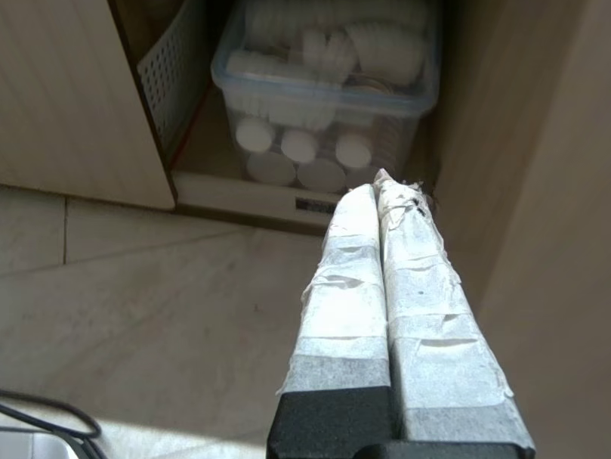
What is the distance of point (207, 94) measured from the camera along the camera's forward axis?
0.935 m

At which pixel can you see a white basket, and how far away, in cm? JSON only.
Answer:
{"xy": [173, 63], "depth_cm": 76.6}

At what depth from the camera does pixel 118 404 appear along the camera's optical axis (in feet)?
2.295

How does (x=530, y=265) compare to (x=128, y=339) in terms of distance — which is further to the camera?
(x=128, y=339)

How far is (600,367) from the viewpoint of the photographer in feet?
0.837

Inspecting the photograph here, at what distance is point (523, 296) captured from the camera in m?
0.361

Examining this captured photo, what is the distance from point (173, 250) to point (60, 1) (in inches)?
16.81

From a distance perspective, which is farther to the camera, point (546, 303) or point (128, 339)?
point (128, 339)

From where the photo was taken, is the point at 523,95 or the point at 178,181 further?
the point at 178,181

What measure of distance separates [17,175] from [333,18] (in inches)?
22.47

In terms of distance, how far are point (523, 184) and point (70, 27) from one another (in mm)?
491

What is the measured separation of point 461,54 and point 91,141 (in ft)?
1.698

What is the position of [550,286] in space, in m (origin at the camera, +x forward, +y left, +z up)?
(0.317, -0.166, -0.038)

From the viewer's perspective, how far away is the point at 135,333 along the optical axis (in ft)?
2.480

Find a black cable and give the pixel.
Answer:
(2,404)

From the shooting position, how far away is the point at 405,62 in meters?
0.708

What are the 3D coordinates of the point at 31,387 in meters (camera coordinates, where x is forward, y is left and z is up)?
(0.711, 0.386, -0.223)

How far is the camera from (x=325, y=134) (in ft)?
2.259

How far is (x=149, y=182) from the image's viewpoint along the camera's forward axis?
765mm
